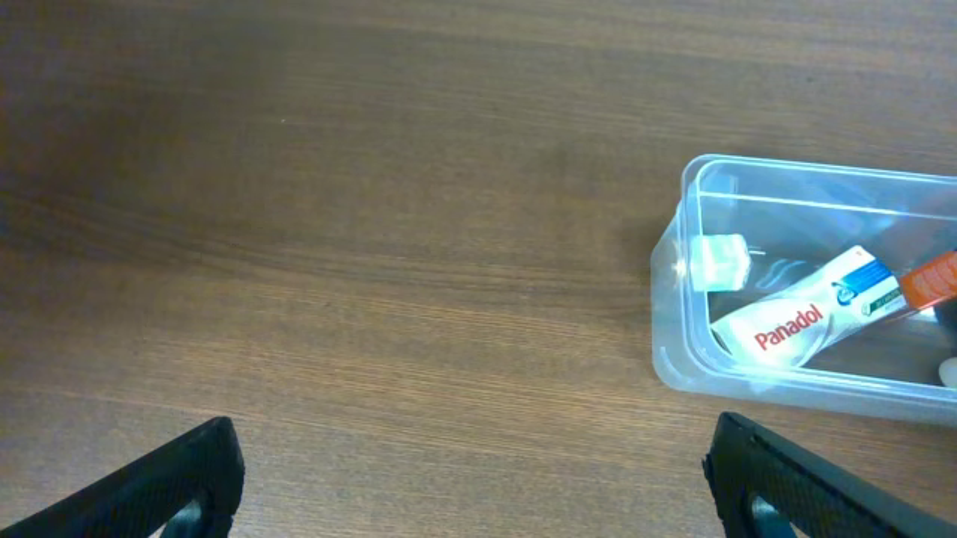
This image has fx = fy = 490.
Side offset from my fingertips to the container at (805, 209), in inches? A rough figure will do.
right: 8 in
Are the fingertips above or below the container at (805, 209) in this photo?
below
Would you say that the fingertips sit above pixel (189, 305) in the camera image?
no
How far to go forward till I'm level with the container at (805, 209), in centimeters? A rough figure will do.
23 cm
